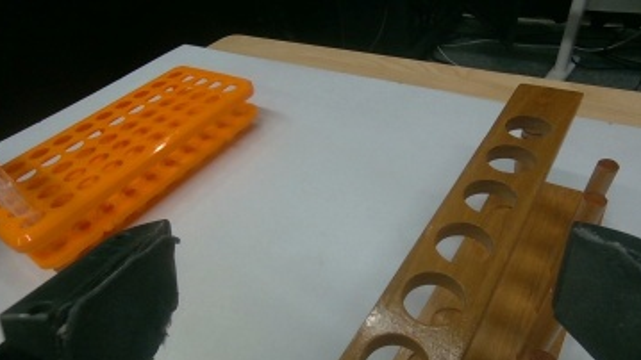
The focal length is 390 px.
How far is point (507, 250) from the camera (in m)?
0.15
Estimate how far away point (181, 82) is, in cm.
40.8
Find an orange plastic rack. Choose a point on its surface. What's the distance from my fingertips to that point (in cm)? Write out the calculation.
Where the fingertips would meet: pixel (354, 243), depth ≈ 11.2 cm
Orange plastic rack: pixel (95, 173), depth ≈ 31.0 cm
Ahead = object depth − fingertip depth = 31.0 − 11.2 = 19.8 cm
Right of the fingertips ≈ -19.2 cm
Down from the fingertips ≈ -4.1 cm
Distance = √(ahead² + right² + down²) = √(19.8² + (-19.2)² + (-4.1)²) = 27.9 cm
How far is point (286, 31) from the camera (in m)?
1.58
